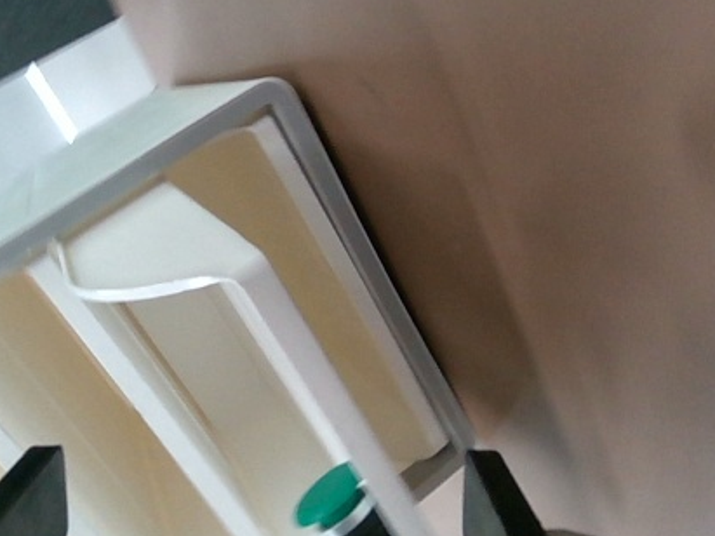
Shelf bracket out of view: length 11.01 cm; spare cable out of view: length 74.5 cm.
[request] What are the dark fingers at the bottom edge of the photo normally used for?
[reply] They are normally used for gripping and holding objects.
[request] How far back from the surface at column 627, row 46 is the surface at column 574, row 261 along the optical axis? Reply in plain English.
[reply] By about 7.2 centimeters.
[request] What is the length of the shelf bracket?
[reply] The shelf bracket is 11.01 cm long.
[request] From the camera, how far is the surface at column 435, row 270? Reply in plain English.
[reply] Estimated at 34.0 centimeters.
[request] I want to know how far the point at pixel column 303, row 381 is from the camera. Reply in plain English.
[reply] Roughly 24.6 centimeters from the viewpoint.
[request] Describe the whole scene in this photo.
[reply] A tilted, slightly blurry view shows a pale, open, box-like object with a grey rim and a white panel with a wavy edge inside it. Something with a round green top is near the bottom, and dark gripper fingers show at the lower edge. A plain brownish-pink surface fills the right side.
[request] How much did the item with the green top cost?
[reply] The photo doesn't show its price, so I can't tell.
